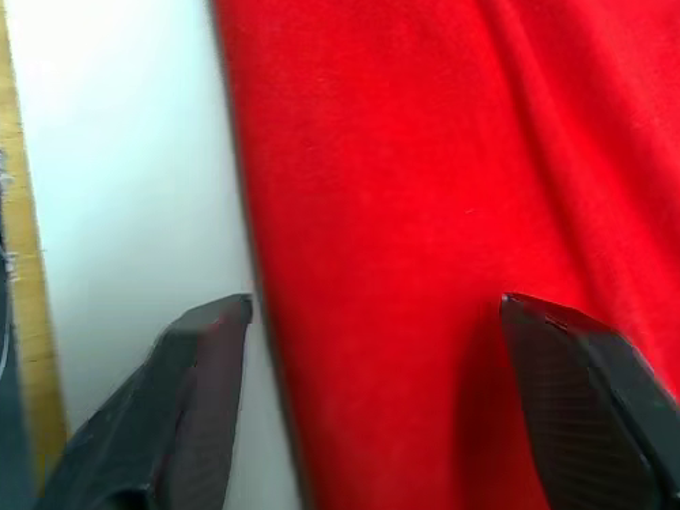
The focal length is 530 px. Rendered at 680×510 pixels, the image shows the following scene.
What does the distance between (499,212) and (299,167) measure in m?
0.043

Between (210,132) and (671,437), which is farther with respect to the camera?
(210,132)

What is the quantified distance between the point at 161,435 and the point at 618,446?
0.054 meters

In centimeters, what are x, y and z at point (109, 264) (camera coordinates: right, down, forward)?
(-4.5, 0.2, 10.5)

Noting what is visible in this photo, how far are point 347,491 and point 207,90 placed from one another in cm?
8.7

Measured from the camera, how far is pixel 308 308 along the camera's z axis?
0.101 m

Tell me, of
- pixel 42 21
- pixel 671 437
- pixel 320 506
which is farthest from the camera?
pixel 42 21

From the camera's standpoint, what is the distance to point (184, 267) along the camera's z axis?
0.105m

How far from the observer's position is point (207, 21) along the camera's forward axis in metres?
0.124

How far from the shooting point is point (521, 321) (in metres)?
0.087

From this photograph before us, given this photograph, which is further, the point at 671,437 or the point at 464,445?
the point at 464,445

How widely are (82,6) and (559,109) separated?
11.5cm

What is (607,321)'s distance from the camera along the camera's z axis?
4.17 inches

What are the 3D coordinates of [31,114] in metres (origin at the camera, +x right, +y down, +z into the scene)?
(-0.066, -0.030, 0.114)

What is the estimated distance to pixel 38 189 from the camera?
107mm

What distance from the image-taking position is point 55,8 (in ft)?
0.408

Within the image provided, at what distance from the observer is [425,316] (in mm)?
101

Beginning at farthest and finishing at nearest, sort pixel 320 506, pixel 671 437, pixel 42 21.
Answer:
pixel 42 21
pixel 320 506
pixel 671 437

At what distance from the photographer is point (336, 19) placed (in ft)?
0.401

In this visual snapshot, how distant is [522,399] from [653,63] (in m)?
0.092

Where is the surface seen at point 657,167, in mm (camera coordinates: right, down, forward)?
(68, -19, 112)

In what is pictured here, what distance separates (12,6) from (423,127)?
10.0 centimetres

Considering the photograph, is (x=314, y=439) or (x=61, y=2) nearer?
(x=314, y=439)
